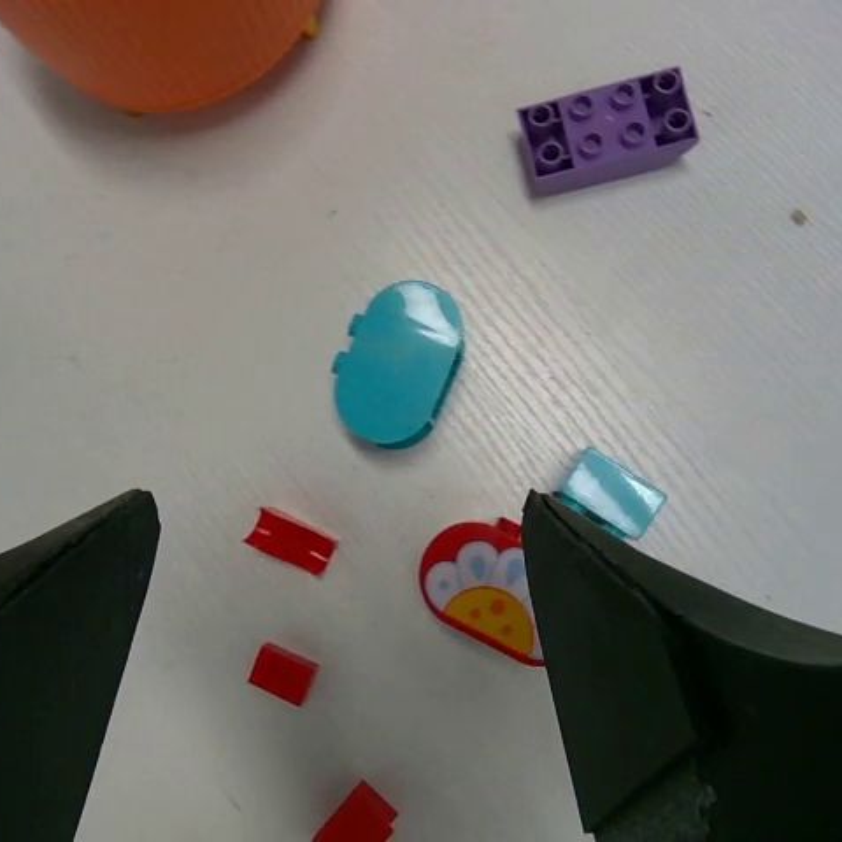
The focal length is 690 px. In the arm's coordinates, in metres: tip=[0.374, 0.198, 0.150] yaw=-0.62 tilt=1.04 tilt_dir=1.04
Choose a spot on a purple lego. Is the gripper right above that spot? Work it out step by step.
Purple lego: pixel (621, 130)
Where the gripper would land: (400, 520)
Gap right in the image ≈ 0.087 m
Gap up in the image ≈ 0.148 m
Image right, in the arm's axes = (cos(yaw), sin(yaw)) = (cos(-0.62), sin(-0.62)) = (0.814, -0.581)
Image up, in the arm's axes = (-sin(yaw), cos(yaw)) = (0.581, 0.814)
Move = gap right × image right + gap up × image up = 0.087 × (0.814, -0.581) + 0.148 × (0.581, 0.814) = (0.157, 0.070) m
New position = tip + move = (0.374, 0.198) + (0.157, 0.070) = (0.531, 0.268) m
Distance to move = √(0.157² + 0.070²) = 0.172 m
Lined up (within 0.02 m)? 0.172 ≥ 0.02, so no
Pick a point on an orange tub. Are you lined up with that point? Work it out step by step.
Orange tub: pixel (146, 57)
Where the gripper would land: (400, 520)
Gap right in the image ≈ -0.089 m
Gap up in the image ≈ 0.170 m
Image right, in the arm's axes = (cos(yaw), sin(yaw)) = (cos(-0.62), sin(-0.62)) = (0.814, -0.581)
Image up, in the arm's axes = (-sin(yaw), cos(yaw)) = (0.581, 0.814)
Move = gap right × image right + gap up × image up = -0.089 × (0.814, -0.581) + 0.170 × (0.581, 0.814) = (0.026, 0.190) m
New position = tip + move = (0.374, 0.198) + (0.026, 0.190) = (0.400, 0.388) m
Distance to move = √(0.026² + 0.190²) = 0.192 m
Lined up (within 0.02 m)? 0.192 ≥ 0.02, so no
